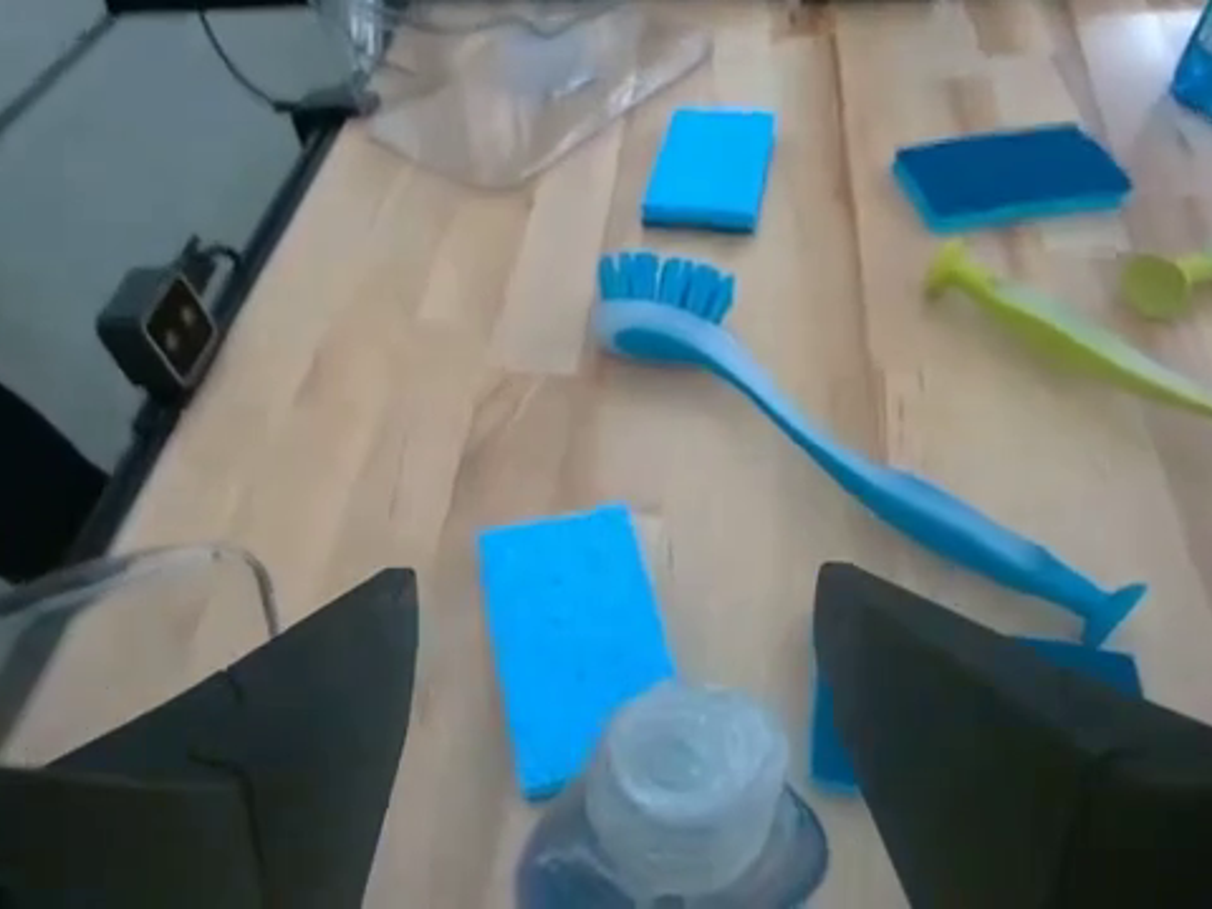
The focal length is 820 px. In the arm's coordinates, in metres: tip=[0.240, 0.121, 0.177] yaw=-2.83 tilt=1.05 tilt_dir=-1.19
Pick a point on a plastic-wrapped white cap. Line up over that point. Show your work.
Plastic-wrapped white cap: pixel (688, 771)
Going straight down, the gripper lands at: (629, 690)
Error right in the image ≈ 0.008 m
Error up in the image ≈ -0.013 m
Image right, in the arm's axes = (cos(yaw), sin(yaw)) = (cos(-2.83), sin(-2.83)) = (-0.952, -0.307)
Image up, in the arm's axes = (-sin(yaw), cos(yaw)) = (0.307, -0.952)
Move = error right × image right + error up × image up = 0.008 × (-0.952, -0.307) + (-0.013) × (0.307, -0.952) = (-0.012, 0.010) m
New position = tip + move = (0.240, 0.121) + (-0.012, 0.010) = (0.228, 0.131) m
Length of the move = √((-0.012)² + 0.010²) = 0.016 m
Lined up already (within 0.02 m)? 0.016 < 0.02, so yes
